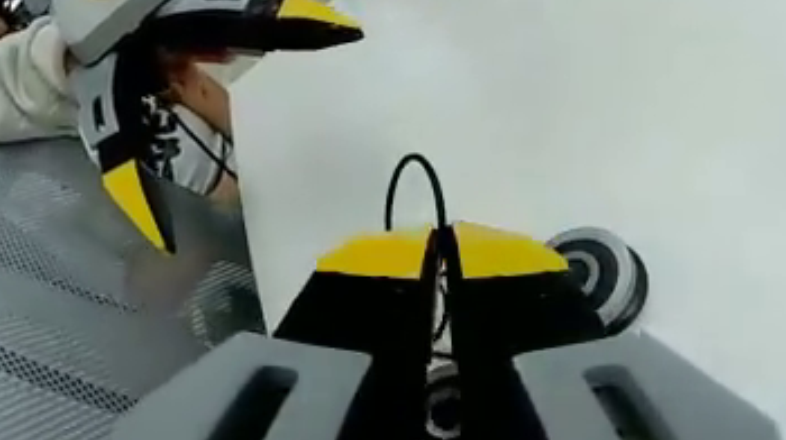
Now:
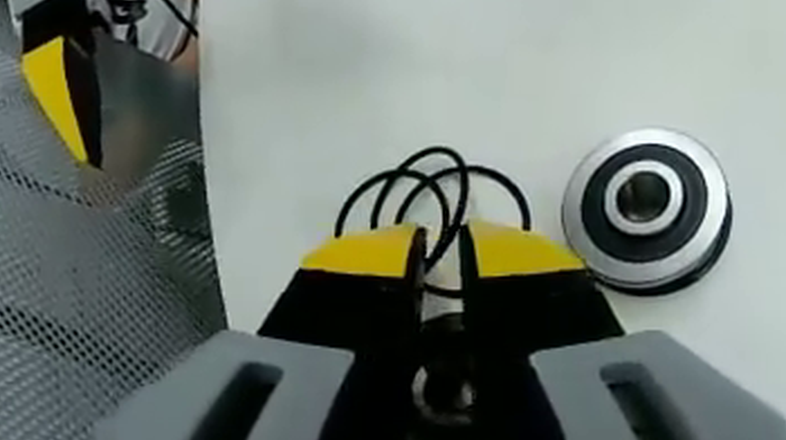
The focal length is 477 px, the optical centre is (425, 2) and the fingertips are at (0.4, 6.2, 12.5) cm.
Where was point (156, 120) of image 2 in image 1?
[201, 241]
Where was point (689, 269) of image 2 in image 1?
[612, 320]
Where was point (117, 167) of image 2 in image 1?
[168, 282]
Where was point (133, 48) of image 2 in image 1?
[171, 182]
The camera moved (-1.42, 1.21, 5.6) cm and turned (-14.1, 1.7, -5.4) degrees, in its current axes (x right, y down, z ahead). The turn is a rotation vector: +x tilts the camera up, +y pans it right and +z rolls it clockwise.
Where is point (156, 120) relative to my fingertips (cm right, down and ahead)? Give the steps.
Match in image 1: (201, 241)
Lens distortion: too large to triangulate
Depth by eye: about 23.9 cm
Right of the camera: about -15.6 cm
Down from the camera: about 6.8 cm
Offset = (right, down, depth) - fingertips = (-15.6, 6.8, 23.9) - (0.4, 6.2, 12.5) = (-16.0, 0.6, 11.4) cm
Is that point where the fingertips would close? no
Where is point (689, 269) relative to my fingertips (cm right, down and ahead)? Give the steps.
Match in image 1: (612, 320)
Lens distortion: too large to triangulate
Depth by eye: about 8.5 cm
Right of the camera: about 6.1 cm
Down from the camera: about 6.2 cm
Offset = (right, down, depth) - fingertips = (6.1, 6.2, 8.5) - (0.4, 6.2, 12.5) = (5.7, 0.0, -4.0) cm
Is that point where the fingertips would close? no
